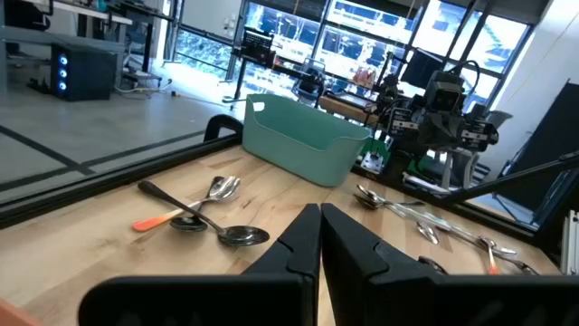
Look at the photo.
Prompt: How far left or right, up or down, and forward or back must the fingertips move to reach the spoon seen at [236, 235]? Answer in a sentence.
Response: The hand-frame displacement from the fingertips to the spoon seen at [236, 235] is 0.078 metres to the left, 0.144 metres down and 0.205 metres forward.

